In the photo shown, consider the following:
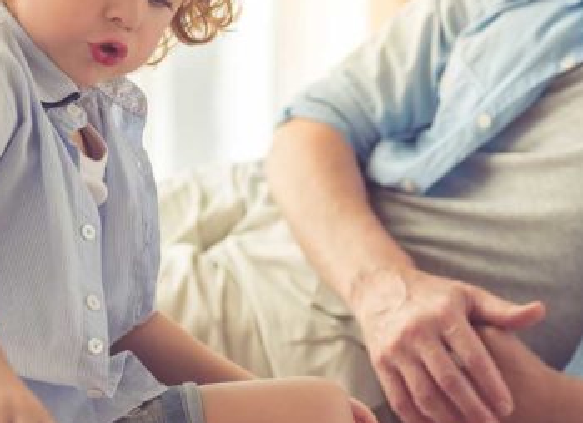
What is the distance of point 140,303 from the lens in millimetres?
1412

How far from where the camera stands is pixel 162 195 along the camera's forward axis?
7.64 feet

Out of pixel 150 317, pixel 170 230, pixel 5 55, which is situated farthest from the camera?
pixel 170 230

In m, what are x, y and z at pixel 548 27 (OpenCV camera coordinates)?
(0.30, -0.22, 1.91)

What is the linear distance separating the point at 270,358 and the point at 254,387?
0.58 metres

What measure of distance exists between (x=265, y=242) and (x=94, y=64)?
0.81 m

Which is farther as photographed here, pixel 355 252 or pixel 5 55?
pixel 355 252

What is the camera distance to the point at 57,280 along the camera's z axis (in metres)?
1.19

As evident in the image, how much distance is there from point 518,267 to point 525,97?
0.20 meters

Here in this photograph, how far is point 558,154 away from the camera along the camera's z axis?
1.82 metres

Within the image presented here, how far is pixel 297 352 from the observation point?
1886 millimetres

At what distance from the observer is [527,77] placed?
1.88m

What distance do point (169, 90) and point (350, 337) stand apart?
2.14 meters

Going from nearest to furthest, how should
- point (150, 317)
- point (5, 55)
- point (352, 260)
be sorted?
point (5, 55) → point (150, 317) → point (352, 260)

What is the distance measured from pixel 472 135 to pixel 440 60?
0.19 meters

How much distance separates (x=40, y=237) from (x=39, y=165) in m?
0.05

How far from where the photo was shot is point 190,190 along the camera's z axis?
7.54ft

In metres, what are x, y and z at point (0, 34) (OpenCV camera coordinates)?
(-0.21, -0.13, 1.20)

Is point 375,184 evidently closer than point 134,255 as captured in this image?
No

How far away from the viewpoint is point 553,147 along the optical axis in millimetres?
1843

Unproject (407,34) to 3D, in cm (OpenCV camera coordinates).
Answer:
(15, -23, 209)

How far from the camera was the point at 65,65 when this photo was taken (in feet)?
4.14

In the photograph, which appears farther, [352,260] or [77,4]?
[352,260]
